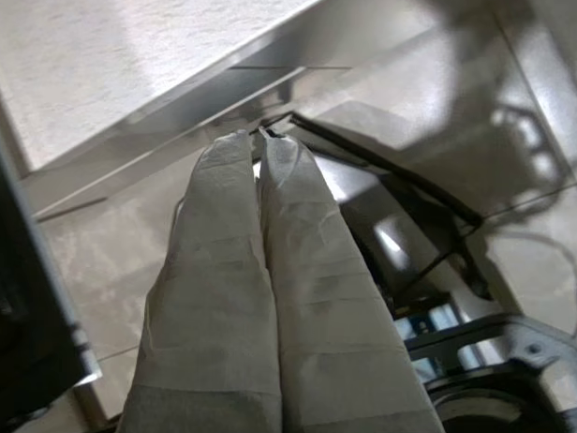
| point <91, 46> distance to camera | 41.5 centimetres |
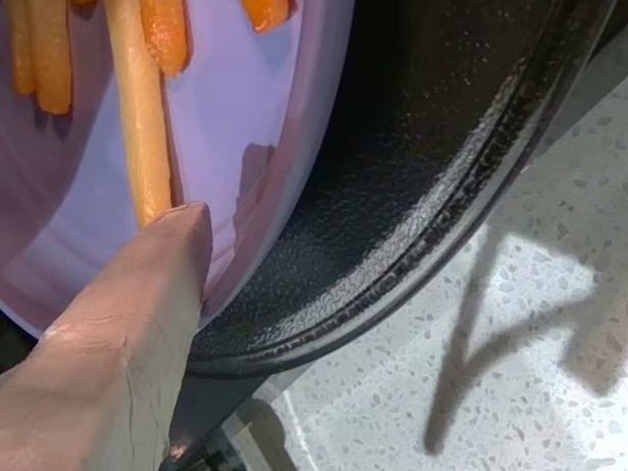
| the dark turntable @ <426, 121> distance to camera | 10.9 centimetres |
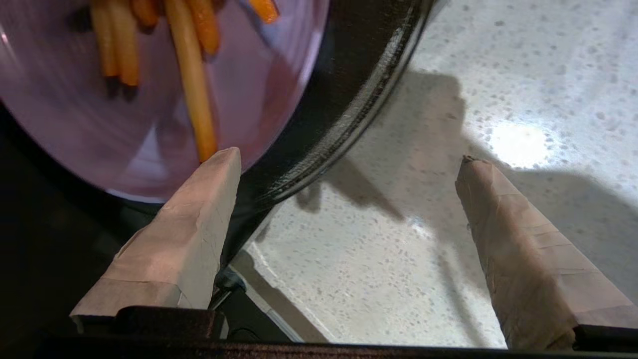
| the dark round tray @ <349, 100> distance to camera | 13.0 centimetres |
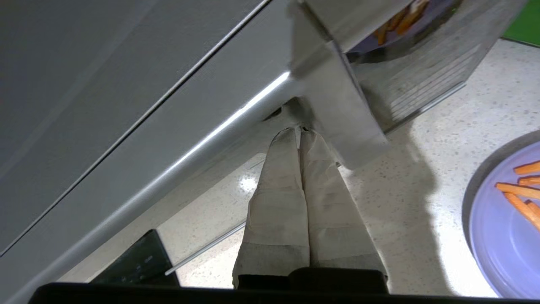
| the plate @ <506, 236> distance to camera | 28.4 centimetres |
